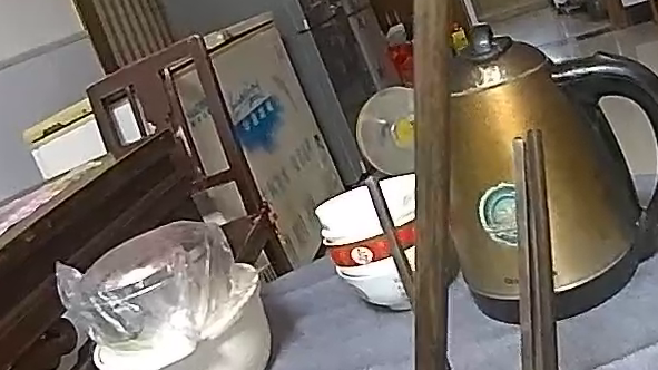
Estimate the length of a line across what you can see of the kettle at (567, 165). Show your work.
Actual size ~ 20.5 cm
Endpoints: (567, 60), (567, 315)
Apparent size = 315 - 60 = 255 px
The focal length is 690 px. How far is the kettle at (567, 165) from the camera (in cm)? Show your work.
Depth = focal length * actual size / apparent size = 690 * 20.5 / 255 = 55.5 cm
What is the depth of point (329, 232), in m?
0.63
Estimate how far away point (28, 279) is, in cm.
70.4
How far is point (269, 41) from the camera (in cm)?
258.2
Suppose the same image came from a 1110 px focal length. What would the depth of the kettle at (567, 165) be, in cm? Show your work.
Depth = focal length * actual size / apparent size = 1110 * 20.5 / 255 = 89.2 cm
